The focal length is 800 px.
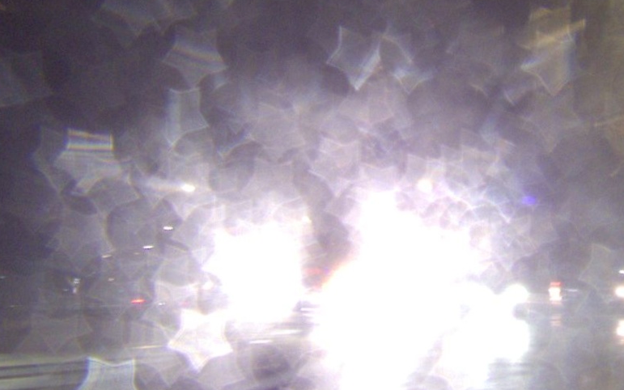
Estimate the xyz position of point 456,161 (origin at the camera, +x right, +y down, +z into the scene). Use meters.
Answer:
(10.12, -2.24, 55.60)

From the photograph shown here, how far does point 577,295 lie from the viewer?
958 inches

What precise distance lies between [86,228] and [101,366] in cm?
7265

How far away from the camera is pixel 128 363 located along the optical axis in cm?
856

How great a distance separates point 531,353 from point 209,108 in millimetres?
8311

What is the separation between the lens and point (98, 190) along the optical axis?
7711cm

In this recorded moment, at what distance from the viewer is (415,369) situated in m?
9.58

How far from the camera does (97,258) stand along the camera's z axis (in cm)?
7801

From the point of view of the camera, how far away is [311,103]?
55.6 feet

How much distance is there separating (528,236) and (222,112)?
168 ft

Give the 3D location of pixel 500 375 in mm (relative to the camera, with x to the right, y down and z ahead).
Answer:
(2248, 2054, 9276)

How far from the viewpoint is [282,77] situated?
16980mm

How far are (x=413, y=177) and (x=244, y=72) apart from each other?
63.1 meters

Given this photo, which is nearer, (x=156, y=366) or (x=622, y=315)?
(x=156, y=366)

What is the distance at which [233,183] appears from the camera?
16411 millimetres

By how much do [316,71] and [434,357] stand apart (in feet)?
25.3

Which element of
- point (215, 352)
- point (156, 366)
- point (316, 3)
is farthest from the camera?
point (215, 352)

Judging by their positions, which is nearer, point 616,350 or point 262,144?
point 616,350

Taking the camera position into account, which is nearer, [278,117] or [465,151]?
[278,117]

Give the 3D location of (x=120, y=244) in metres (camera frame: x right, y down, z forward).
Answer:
(-17.90, 4.61, 77.54)

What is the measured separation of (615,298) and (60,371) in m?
18.4

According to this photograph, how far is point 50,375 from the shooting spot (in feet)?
24.0

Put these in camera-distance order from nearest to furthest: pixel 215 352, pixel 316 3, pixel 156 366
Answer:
pixel 316 3 → pixel 156 366 → pixel 215 352
